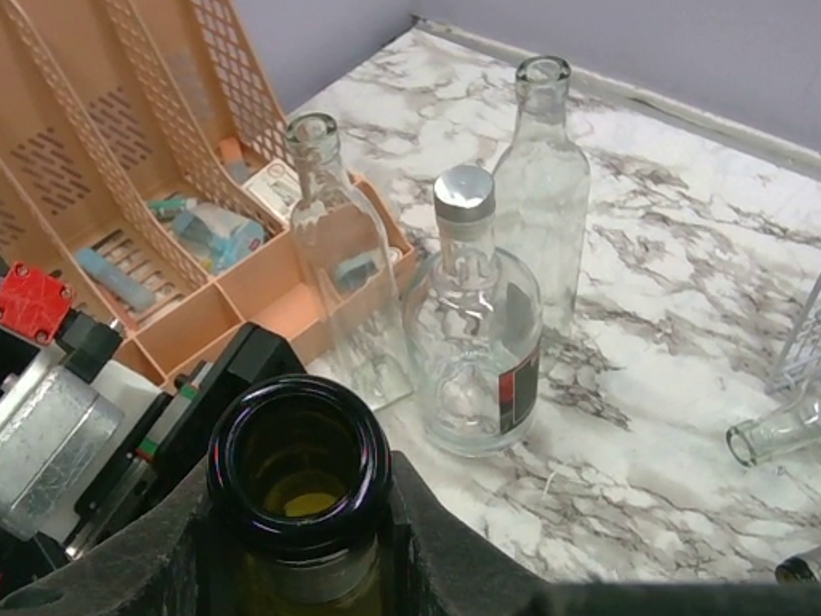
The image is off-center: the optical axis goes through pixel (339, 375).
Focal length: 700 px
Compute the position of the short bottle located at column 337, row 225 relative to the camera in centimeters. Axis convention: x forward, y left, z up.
42.3, 0.1, 9.1
